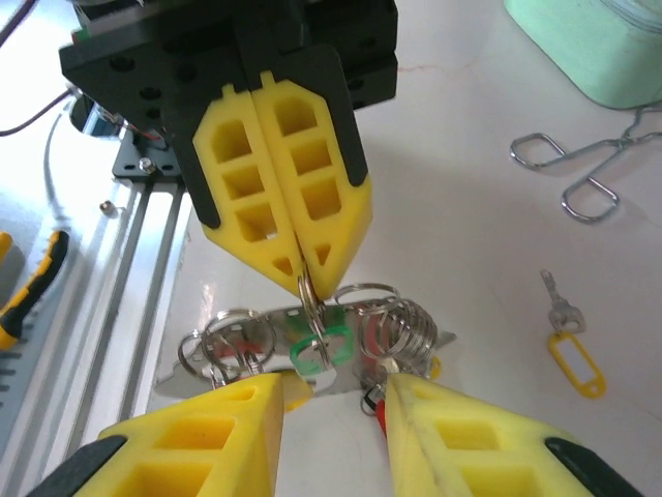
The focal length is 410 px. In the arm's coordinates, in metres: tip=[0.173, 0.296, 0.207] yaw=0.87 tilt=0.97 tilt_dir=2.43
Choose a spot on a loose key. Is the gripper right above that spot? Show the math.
Loose key: pixel (572, 356)
Going straight down, the gripper lands at: (328, 443)
Offset right in the image ≈ 0.174 m
Offset up in the image ≈ 0.055 m
Image right, in the arm's axes = (cos(yaw), sin(yaw)) = (cos(0.87), sin(0.87)) = (0.645, 0.764)
Image up, in the arm's axes = (-sin(yaw), cos(yaw)) = (-0.764, 0.645)
Move = offset right · image right + offset up · image up = 0.174 · (0.645, 0.764) + 0.055 · (-0.764, 0.645) = (0.070, 0.168) m
New position = tip + move = (0.173, 0.296) + (0.070, 0.168) = (0.243, 0.464) m
Distance to move = √(0.070² + 0.168²) = 0.182 m
Lined up (within 0.02 m)? 0.182 ≥ 0.02, so no
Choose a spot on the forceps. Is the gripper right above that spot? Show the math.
Forceps: pixel (610, 157)
Going straight down, the gripper lands at: (328, 443)
Offset right in the image ≈ 0.260 m
Offset up in the image ≈ 0.238 m
Image right, in the arm's axes = (cos(yaw), sin(yaw)) = (cos(0.87), sin(0.87)) = (0.645, 0.764)
Image up, in the arm's axes = (-sin(yaw), cos(yaw)) = (-0.764, 0.645)
Move = offset right · image right + offset up · image up = 0.260 · (0.645, 0.764) + 0.238 · (-0.764, 0.645) = (-0.014, 0.352) m
New position = tip + move = (0.173, 0.296) + (-0.014, 0.352) = (0.159, 0.648) m
Distance to move = √((-0.014)² + 0.352²) = 0.352 m
Lined up (within 0.02 m)? 0.352 ≥ 0.02, so no
